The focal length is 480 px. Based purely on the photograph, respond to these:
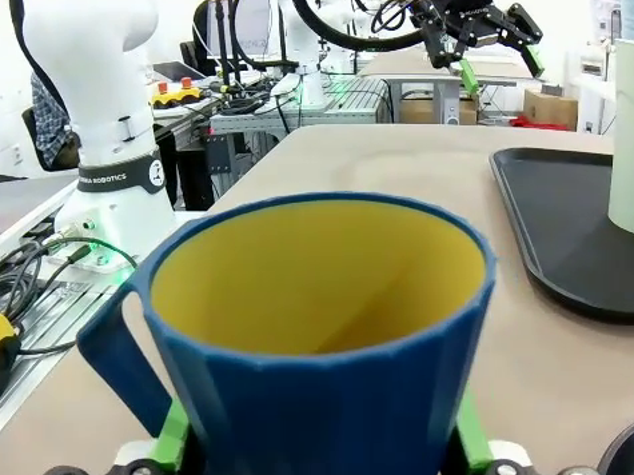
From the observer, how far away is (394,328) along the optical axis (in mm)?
130

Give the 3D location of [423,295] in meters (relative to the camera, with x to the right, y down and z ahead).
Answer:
(0.027, 0.015, 0.119)

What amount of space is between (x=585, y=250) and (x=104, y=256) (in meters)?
0.57

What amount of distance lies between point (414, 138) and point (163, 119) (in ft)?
4.23

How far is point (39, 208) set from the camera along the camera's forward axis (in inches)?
29.50

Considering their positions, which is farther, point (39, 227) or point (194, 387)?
point (39, 227)

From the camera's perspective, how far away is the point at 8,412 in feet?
1.32

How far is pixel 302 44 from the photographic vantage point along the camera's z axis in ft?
5.13

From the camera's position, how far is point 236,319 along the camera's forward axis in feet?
0.41

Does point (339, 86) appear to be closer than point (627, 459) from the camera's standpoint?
No

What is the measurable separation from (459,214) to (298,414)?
0.36 m

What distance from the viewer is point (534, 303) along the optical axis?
0.919ft

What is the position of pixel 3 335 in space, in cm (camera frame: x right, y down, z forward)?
(-34.5, 10.3, 44.3)

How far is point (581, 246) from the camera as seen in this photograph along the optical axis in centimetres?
33.6

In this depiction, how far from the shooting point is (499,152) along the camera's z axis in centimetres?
52.2

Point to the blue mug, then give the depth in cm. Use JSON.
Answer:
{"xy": [321, 424], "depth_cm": 7.4}

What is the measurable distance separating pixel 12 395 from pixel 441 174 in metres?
0.53

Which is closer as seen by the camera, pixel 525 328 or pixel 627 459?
pixel 627 459
